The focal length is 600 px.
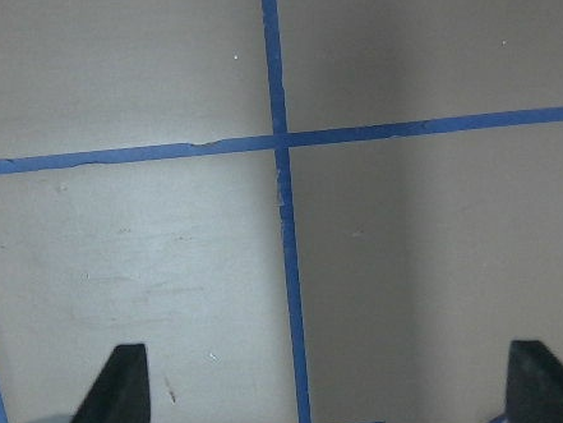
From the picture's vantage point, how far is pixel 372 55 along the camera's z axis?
0.401 metres

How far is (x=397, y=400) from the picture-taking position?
1.560ft

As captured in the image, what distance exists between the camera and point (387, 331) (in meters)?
0.459

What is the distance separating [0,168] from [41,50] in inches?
3.45

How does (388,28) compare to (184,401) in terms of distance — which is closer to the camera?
(388,28)

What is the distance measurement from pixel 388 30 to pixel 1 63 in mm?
259

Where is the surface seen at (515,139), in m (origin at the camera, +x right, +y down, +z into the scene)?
(0.164, -0.050, 0.418)

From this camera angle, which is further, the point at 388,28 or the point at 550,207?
the point at 550,207

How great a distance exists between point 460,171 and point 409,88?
0.070 m

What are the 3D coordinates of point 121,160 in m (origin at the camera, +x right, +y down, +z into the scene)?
(-0.112, -0.036, 0.418)

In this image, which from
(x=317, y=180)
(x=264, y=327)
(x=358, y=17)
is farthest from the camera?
(x=264, y=327)

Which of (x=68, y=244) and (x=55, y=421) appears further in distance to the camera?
(x=55, y=421)

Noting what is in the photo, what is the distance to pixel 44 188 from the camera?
42.3cm

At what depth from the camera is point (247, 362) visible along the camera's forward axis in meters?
0.464

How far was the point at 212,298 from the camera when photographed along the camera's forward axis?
449 mm

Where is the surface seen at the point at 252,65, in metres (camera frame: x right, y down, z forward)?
(-0.020, -0.098, 0.402)

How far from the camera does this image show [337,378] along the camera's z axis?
1.541 ft

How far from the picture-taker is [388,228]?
0.435 meters

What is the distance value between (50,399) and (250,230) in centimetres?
21.1

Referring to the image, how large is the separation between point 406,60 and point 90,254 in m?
0.263

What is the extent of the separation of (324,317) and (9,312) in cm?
23.7

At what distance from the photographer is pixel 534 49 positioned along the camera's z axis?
0.401 m

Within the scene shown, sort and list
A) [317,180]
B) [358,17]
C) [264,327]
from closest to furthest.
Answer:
[358,17] → [317,180] → [264,327]
